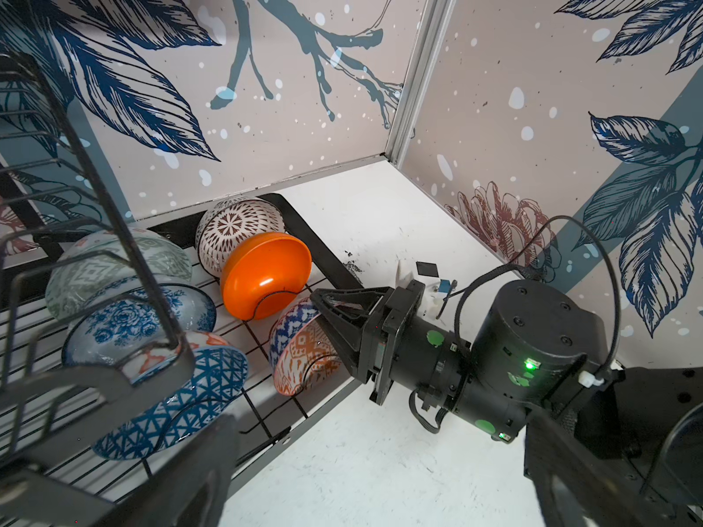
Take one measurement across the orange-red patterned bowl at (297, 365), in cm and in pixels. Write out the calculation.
True span ≈ 6.9 cm
Edge pixels: (282, 315), (310, 379)
Span in the image = √((310 − 282)² + (379 − 315)²) = 70 px
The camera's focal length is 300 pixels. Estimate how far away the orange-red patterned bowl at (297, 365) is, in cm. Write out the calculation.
Depth = focal length × true span ÷ span in the image = 300 × 6.9 ÷ 70 = 29.6 cm
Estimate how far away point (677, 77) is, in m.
0.39
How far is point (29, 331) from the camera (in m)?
0.30
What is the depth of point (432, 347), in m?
0.24
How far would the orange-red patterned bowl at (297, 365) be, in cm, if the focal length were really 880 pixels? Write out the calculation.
Depth = focal length × true span ÷ span in the image = 880 × 6.9 ÷ 70 = 86.7 cm
